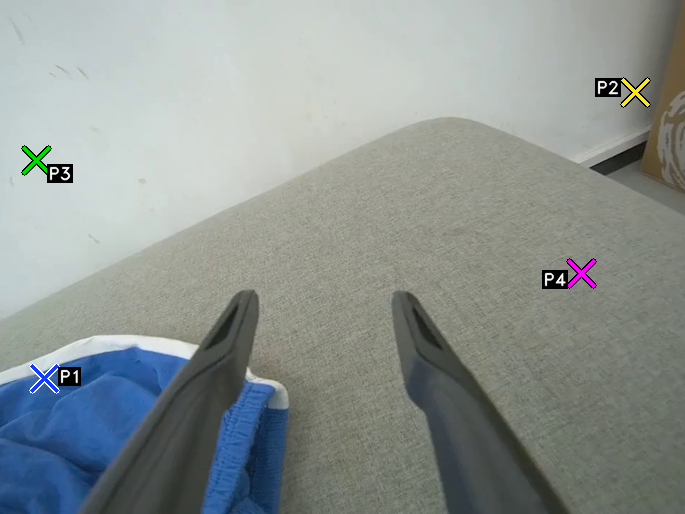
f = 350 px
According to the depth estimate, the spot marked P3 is four hundred fifty-one millimetres from the camera.
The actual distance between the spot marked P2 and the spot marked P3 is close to one thousand twenty-four millimetres.
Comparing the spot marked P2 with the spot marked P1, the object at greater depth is the spot marked P2.
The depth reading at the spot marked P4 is two hundred twenty-six millimetres.
